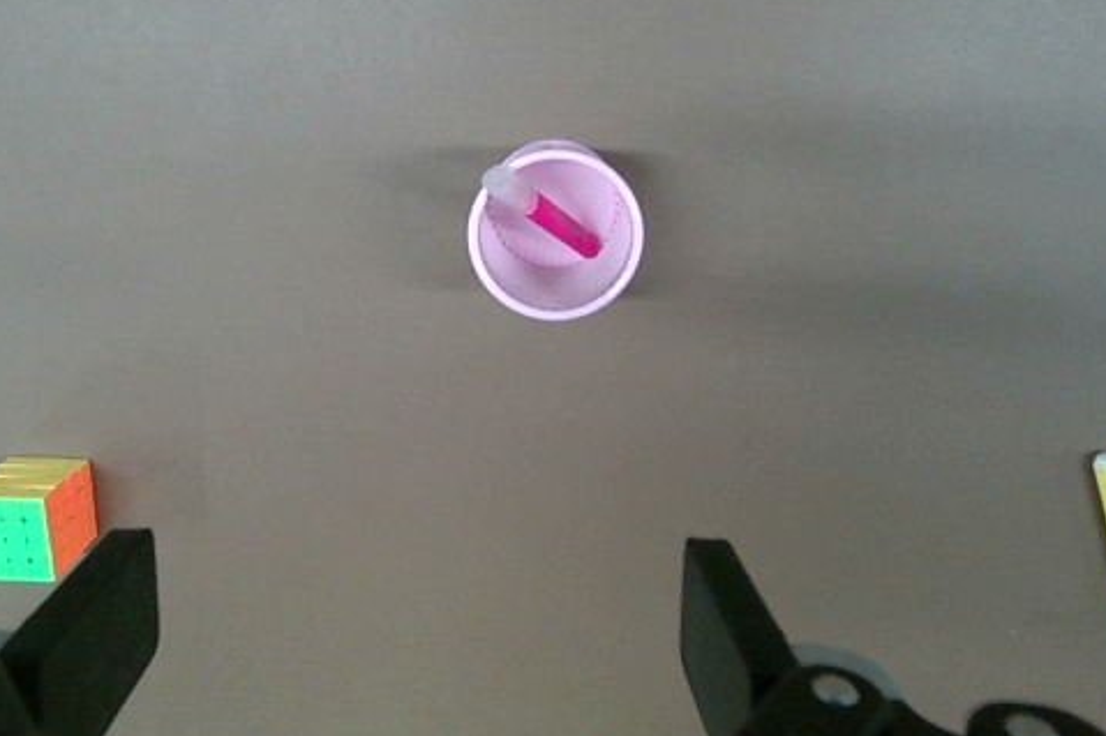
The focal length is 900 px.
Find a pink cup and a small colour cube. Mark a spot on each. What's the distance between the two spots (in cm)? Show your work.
Pink cup: at (527, 266), depth ≈ 55.4 cm
Small colour cube: at (31, 524), depth ≈ 56.8 cm
Gap across the image ≈ 35.7 cm
Depth gap = 56.8 - 55.4 = 1.4 cm
Distance = sqrt(gap across the image^2 + depth gap^2) = sqrt(35.7^2 + 1.4^2) = 35.7 cm
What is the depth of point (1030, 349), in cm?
55.4
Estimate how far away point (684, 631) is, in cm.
15.0
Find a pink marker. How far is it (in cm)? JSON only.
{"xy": [506, 185], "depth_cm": 44.7}
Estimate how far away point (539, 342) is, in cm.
57.8
